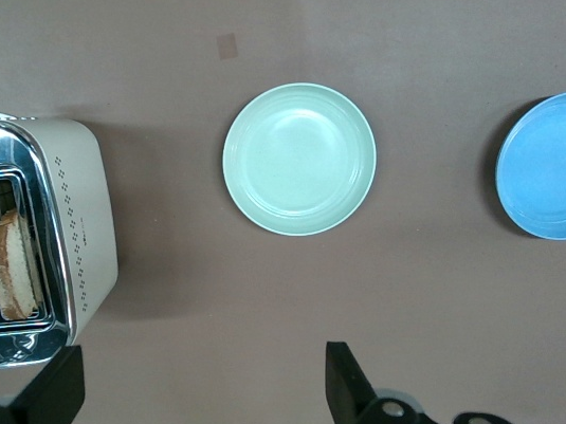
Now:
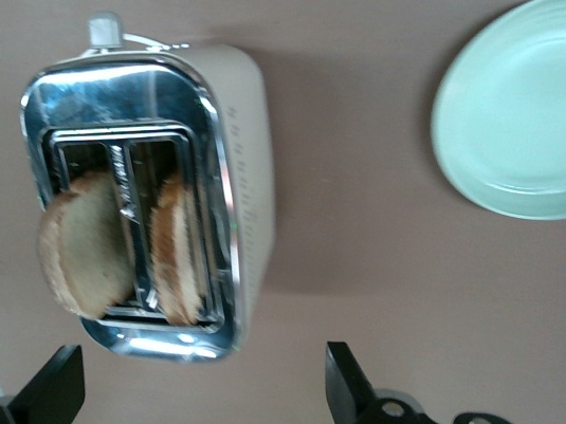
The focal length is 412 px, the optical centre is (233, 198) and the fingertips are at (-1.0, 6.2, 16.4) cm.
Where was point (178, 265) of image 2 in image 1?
[10, 266]
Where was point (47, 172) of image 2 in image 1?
out of view
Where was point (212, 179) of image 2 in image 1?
[41, 206]
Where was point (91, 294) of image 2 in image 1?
out of view
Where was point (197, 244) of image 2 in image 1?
[31, 259]
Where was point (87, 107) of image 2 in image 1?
out of view
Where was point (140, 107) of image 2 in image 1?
out of view
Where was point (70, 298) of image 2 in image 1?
out of view
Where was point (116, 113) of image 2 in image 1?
out of view
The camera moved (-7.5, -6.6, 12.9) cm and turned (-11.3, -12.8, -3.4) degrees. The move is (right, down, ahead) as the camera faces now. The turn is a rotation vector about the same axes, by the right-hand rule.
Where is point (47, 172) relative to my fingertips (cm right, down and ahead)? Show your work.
Same point in image 1: out of view, so can't triangulate
Estimated depth: about 29.7 cm
Right of the camera = (x - centre x) * depth / focal length = (47 - 233) * 29.7 / 412 = -13.4 cm
Down from the camera = (y - centre y) * depth / focal length = (172 - 198) * 29.7 / 412 = -1.9 cm
Offset = (right, down, depth) - fingertips = (-13.4, -1.9, 29.7) - (-1.0, 6.2, 16.4) = (-12.4, -8.1, 13.3) cm
Between the fingers? no
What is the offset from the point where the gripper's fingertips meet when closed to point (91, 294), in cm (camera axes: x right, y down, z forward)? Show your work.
Same point in image 1: out of view, so can't triangulate
Estimated depth: about 30.0 cm
Right of the camera = (x - centre x) * depth / focal length = (91 - 233) * 30.0 / 412 = -10.3 cm
Down from the camera = (y - centre y) * depth / focal length = (294 - 198) * 30.0 / 412 = 7.0 cm
Offset = (right, down, depth) - fingertips = (-10.3, 7.0, 30.0) - (-1.0, 6.2, 16.4) = (-9.3, 0.8, 13.6) cm
Between the fingers? no
